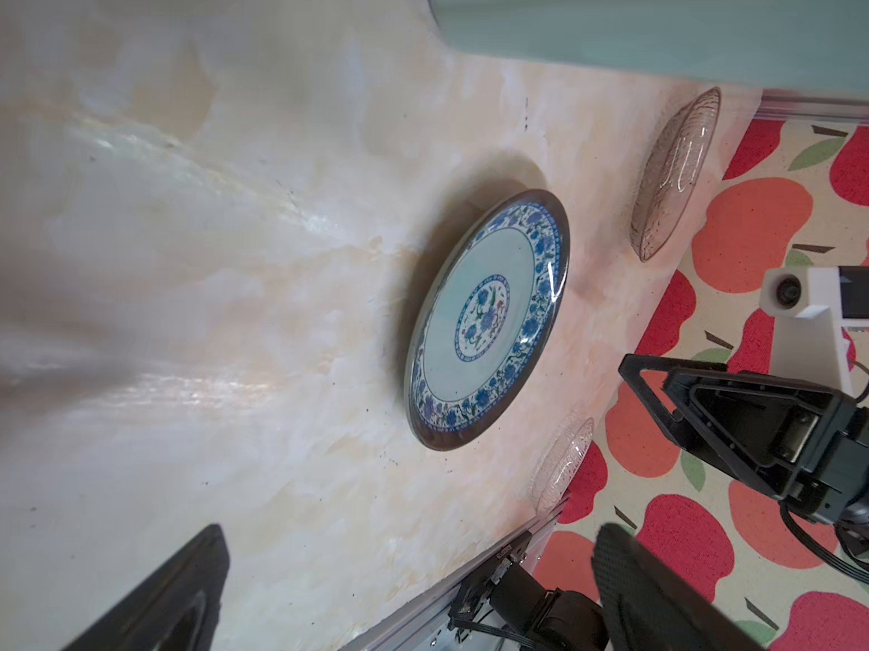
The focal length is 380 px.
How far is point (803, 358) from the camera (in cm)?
24.9
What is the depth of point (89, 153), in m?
0.085
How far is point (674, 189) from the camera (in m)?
0.408
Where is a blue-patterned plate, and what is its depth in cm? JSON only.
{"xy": [485, 321], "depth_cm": 23.5}
